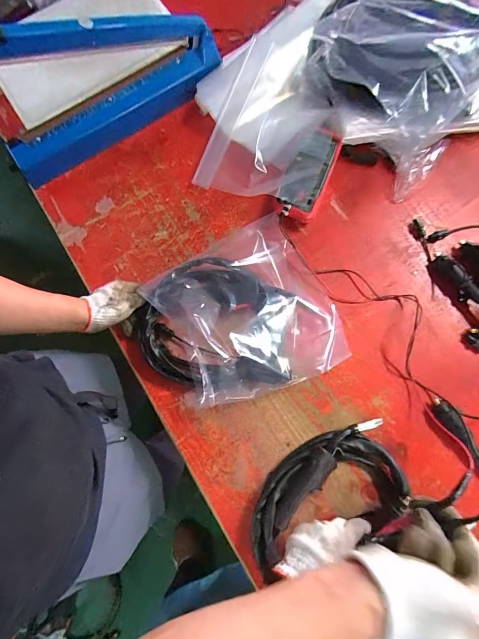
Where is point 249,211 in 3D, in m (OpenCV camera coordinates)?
(0.021, -0.232, 0.730)

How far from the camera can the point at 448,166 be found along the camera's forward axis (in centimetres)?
72.6

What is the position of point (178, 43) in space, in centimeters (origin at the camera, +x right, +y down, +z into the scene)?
(-12.8, -57.6, 70.9)

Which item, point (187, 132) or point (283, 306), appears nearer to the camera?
point (283, 306)

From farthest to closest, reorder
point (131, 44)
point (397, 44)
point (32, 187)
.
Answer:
point (32, 187)
point (131, 44)
point (397, 44)

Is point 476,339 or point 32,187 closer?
point 476,339

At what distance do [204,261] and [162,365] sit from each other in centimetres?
22.3

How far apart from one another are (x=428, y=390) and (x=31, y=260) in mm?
1245

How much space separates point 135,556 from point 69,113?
53.84 inches

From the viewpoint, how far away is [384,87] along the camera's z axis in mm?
663

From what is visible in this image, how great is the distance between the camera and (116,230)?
2.473 ft

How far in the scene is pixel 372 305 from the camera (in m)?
0.693

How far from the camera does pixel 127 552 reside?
1.850 ft

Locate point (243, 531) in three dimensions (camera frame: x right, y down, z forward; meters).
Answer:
(0.008, 0.374, 0.601)

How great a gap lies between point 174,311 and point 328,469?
0.397 meters

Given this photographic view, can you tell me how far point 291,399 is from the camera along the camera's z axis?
2.171 ft

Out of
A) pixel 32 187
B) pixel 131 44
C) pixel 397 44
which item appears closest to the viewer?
pixel 397 44

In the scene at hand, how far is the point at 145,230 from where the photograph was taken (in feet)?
2.452

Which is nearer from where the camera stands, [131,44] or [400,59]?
[400,59]

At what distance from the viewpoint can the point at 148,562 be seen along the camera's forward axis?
1.195 metres

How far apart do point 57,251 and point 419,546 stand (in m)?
1.251

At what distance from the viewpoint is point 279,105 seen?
764mm

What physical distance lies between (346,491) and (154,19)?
98.3 centimetres
